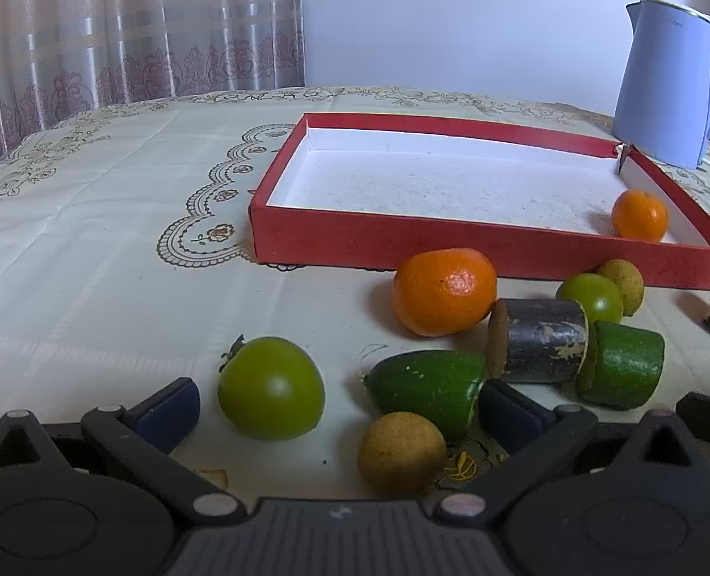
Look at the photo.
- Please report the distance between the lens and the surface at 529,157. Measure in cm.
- roughly 35.5 cm
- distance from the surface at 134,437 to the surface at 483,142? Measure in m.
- roughly 0.359 m
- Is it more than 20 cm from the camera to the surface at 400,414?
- no
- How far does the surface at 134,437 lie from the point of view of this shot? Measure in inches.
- roughly 3.0 in
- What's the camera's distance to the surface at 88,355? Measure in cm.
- roughly 16.6 cm
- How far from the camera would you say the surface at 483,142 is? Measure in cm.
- roughly 35.3 cm
